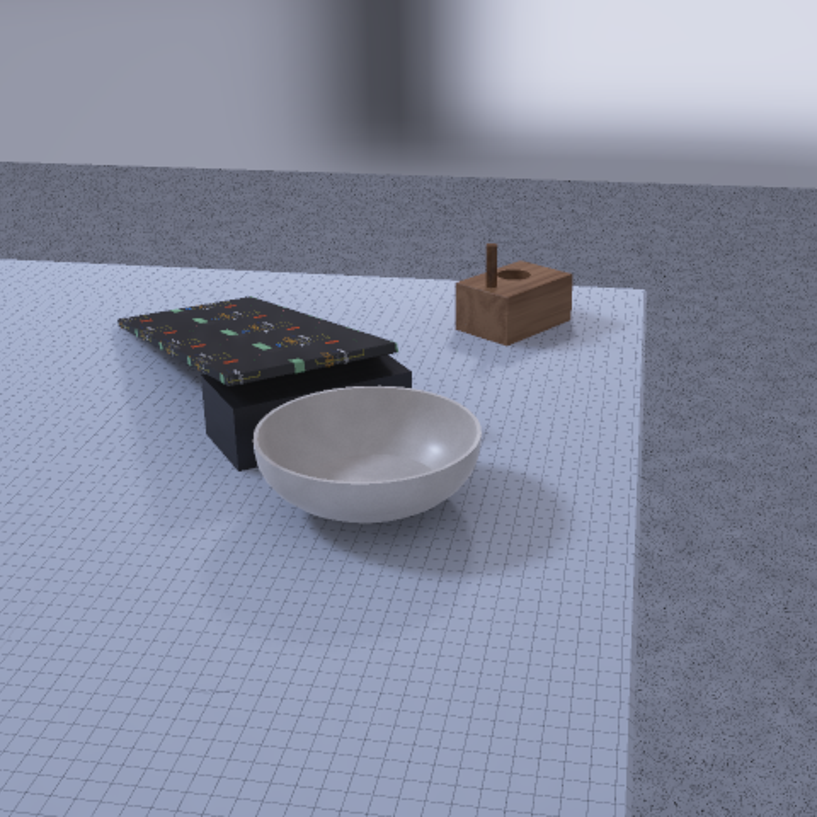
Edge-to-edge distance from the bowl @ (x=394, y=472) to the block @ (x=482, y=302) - 152 mm
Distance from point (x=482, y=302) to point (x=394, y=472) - 197 mm
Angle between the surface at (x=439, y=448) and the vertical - 46°
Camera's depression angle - 24°
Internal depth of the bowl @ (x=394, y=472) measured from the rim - 28 mm
